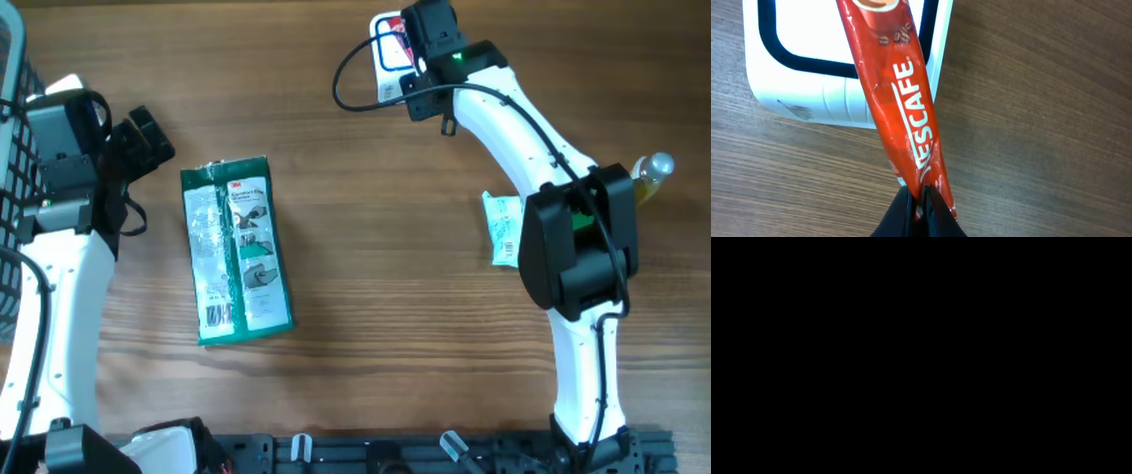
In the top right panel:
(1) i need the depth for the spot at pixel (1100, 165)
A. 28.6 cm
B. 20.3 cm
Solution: B
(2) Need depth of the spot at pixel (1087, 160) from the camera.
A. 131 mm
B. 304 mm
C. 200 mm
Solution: C
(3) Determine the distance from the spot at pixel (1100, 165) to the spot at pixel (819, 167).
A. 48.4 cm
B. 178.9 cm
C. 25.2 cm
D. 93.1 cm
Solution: C
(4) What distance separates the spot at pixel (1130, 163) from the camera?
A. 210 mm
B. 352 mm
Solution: A
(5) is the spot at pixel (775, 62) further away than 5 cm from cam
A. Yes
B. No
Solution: A
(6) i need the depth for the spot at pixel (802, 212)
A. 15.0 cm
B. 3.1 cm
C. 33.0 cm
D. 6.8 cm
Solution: A
